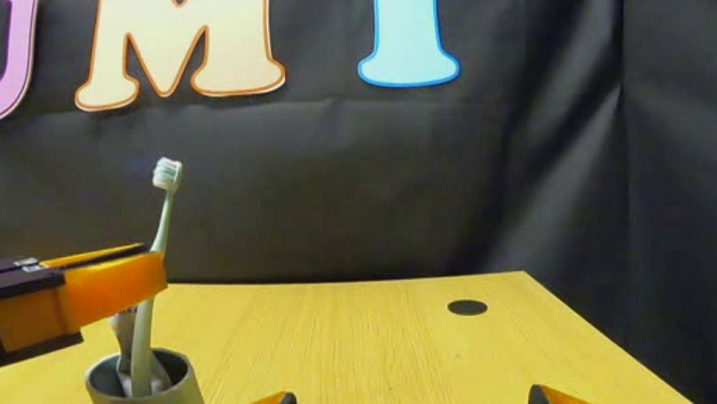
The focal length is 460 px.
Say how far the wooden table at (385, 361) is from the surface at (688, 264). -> 57.6 cm
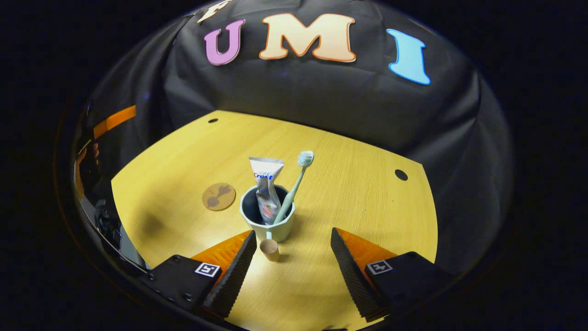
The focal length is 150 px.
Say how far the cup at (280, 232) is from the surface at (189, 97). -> 96.4 cm
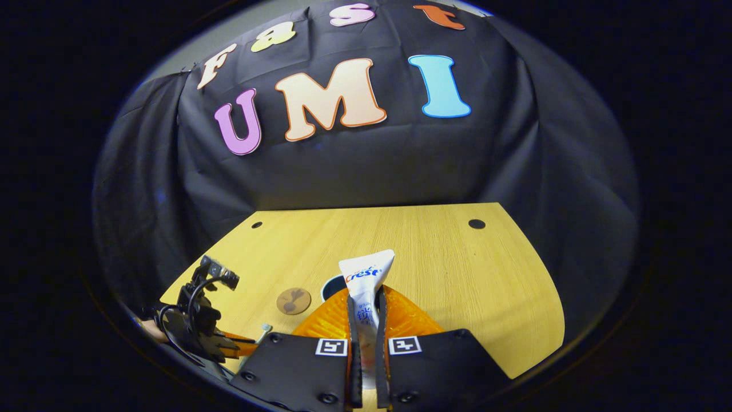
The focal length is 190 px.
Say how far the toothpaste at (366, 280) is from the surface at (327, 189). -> 61.2 cm
